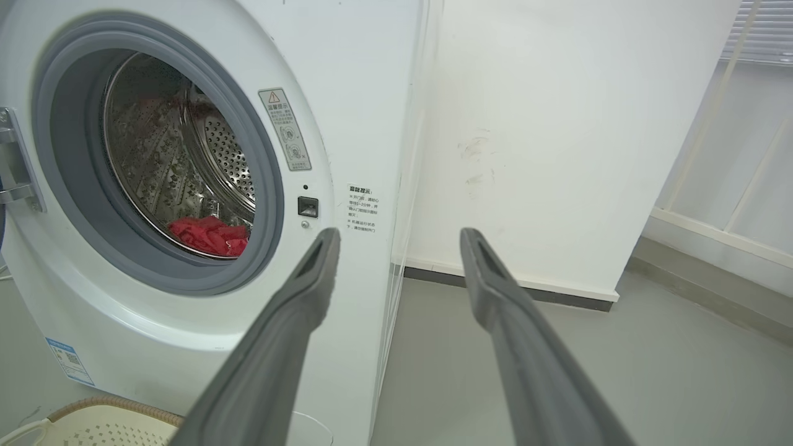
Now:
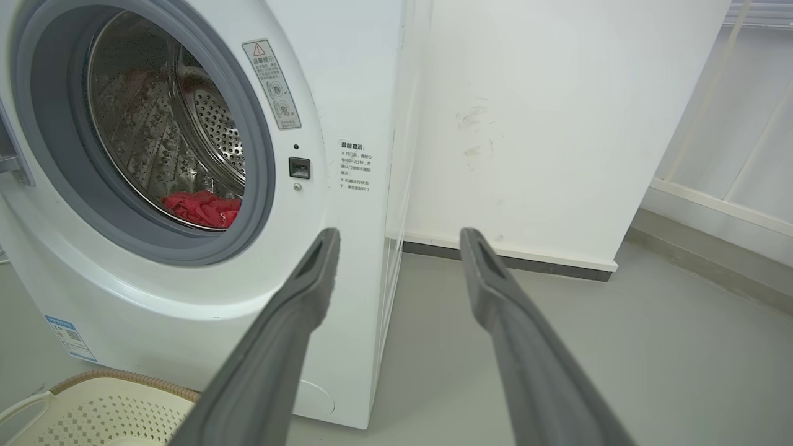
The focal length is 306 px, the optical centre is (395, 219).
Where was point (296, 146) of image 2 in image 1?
[305, 186]
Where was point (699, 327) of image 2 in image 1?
[702, 360]
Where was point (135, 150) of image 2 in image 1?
[144, 175]
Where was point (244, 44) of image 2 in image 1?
[260, 92]
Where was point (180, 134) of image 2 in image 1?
[189, 158]
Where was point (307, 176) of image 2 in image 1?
[315, 214]
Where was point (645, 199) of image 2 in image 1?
[646, 228]
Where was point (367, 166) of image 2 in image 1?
[373, 209]
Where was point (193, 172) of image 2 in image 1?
[200, 196]
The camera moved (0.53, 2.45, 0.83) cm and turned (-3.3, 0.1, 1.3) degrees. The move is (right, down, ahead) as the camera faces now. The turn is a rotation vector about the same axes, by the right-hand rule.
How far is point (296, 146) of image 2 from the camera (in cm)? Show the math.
In image 1: (305, 186)
Lens distortion: small
Without the rotation = (305, 186) rotated by (3.3, -0.1, -1.3) degrees = (303, 170)
Disparity in y = 170 − 146 = 24 px
Pixels from centre = 170 − 219 = -49 px
Depth = (focal length × move down − pixels from centre × move ahead) ÷ disparity = (306 × 2.45 − (-49) × 0.83) ÷ 24 = (749.7 − (-40.67)) ÷ 24 = 790.37 ÷ 24 = 32.9 cm
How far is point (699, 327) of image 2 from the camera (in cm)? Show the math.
In image 1: (702, 360)
Lens distortion: too large to triangulate
Depth by eye ≈ 83.6 cm
